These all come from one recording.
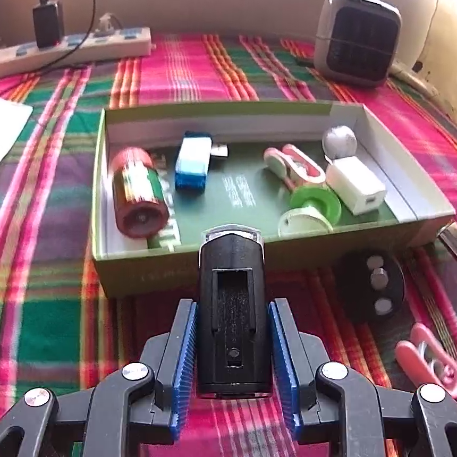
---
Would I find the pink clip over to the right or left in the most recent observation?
right
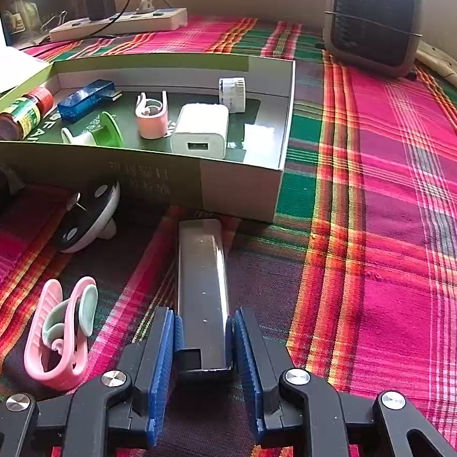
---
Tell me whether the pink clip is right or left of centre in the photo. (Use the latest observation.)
left
